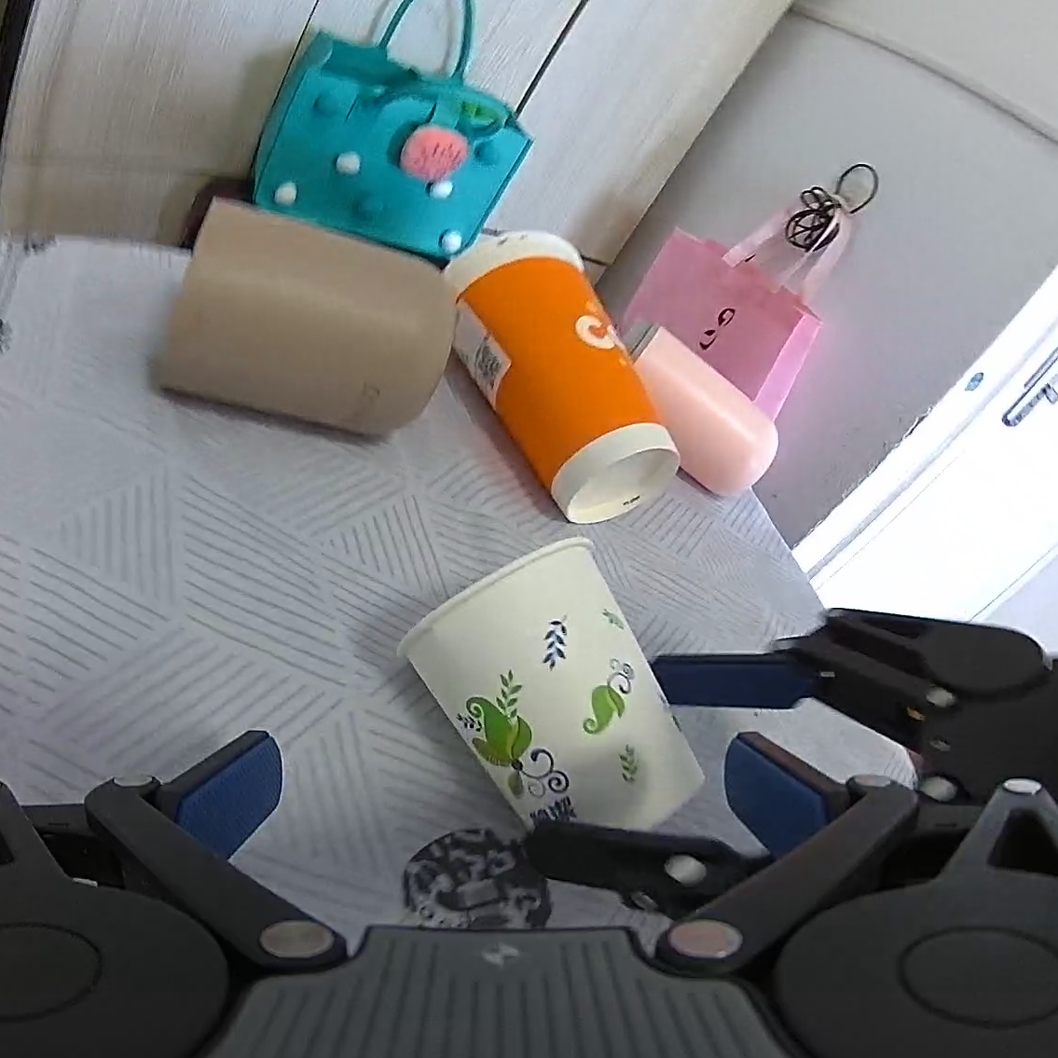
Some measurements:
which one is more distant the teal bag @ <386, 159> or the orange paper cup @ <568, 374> The teal bag.
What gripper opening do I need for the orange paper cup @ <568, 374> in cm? 6.9 cm.
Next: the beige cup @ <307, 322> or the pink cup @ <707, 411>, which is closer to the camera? The beige cup.
